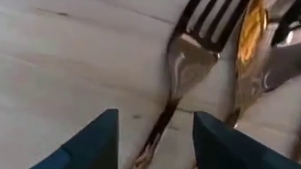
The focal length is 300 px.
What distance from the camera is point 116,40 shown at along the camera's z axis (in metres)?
0.118

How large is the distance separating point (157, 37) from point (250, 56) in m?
0.036

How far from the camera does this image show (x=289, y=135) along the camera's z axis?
0.441ft

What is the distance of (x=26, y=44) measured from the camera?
0.377 feet

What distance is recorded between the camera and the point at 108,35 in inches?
4.63

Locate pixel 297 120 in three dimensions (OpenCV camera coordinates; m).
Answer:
(0.063, 0.015, 0.133)

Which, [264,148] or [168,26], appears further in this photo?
[168,26]

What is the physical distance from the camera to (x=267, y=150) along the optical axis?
77mm

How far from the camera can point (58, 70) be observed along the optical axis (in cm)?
11.9

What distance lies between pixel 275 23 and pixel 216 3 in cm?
2.3

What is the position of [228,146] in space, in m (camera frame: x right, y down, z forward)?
(0.020, 0.016, 0.079)

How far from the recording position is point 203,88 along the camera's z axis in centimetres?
12.6

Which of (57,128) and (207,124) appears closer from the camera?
(207,124)

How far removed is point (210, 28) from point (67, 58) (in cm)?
5.8

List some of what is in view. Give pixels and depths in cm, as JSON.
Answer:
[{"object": "fork", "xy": [189, 72], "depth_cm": 12.2}]

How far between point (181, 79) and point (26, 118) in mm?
66

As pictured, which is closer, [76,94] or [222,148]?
[222,148]

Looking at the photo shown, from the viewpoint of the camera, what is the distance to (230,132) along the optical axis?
0.089m
